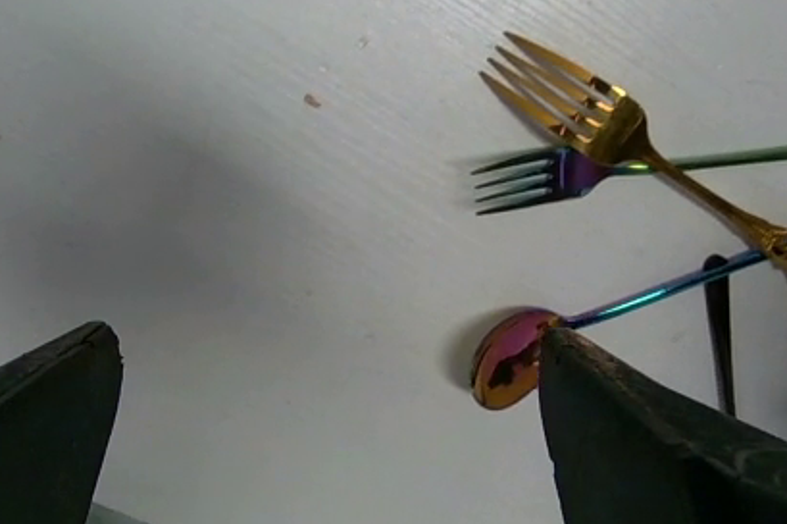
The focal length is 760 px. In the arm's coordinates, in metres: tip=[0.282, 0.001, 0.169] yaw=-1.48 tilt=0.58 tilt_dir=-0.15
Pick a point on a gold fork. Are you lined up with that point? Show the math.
Gold fork: pixel (570, 101)
Where the gripper would land: (282, 171)
Error right in the image ≈ 0.113 m
Error up in the image ≈ 0.027 m
Image right, in the arm's axes = (cos(yaw), sin(yaw)) = (cos(-1.48), sin(-1.48)) = (0.091, -0.996)
Image up, in the arm's axes = (-sin(yaw), cos(yaw)) = (0.996, 0.091)
Move = error right × image right + error up × image up = 0.113 × (0.091, -0.996) + 0.027 × (0.996, 0.091) = (0.037, -0.110) m
Goal = tip + move = (0.282, 0.001) + (0.037, -0.110) = (0.319, -0.109) m
Distance to move = √(0.037² + (-0.110)²) = 0.116 m
Lined up (within 0.02 m)? 0.116 ≥ 0.02, so no
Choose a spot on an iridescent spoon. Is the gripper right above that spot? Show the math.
Iridescent spoon: pixel (507, 357)
Where the gripper would land: (282, 171)
Error right in the image ≈ 0.090 m
Error up in the image ≈ -0.078 m
Image right, in the arm's axes = (cos(yaw), sin(yaw)) = (cos(-1.48), sin(-1.48)) = (0.091, -0.996)
Image up, in the arm's axes = (-sin(yaw), cos(yaw)) = (0.996, 0.091)
Move = error right × image right + error up × image up = 0.090 × (0.091, -0.996) + (-0.078) × (0.996, 0.091) = (-0.069, -0.097) m
Goal = tip + move = (0.282, 0.001) + (-0.069, -0.097) = (0.213, -0.096) m
Distance to move = √((-0.069)² + (-0.097)²) = 0.119 m
Lined up (within 0.02 m)? 0.119 ≥ 0.02, so no
